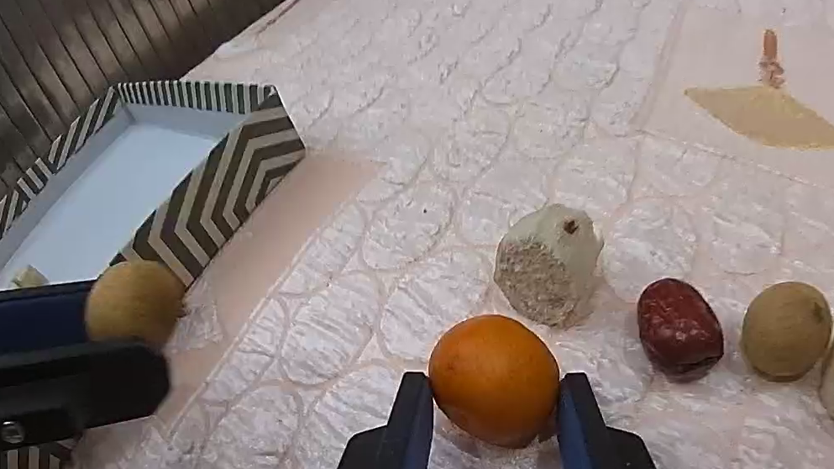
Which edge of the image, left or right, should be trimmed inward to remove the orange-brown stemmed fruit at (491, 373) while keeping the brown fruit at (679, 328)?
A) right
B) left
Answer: B
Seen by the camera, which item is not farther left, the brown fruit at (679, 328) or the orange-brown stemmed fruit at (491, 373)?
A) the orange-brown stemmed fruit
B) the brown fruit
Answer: B
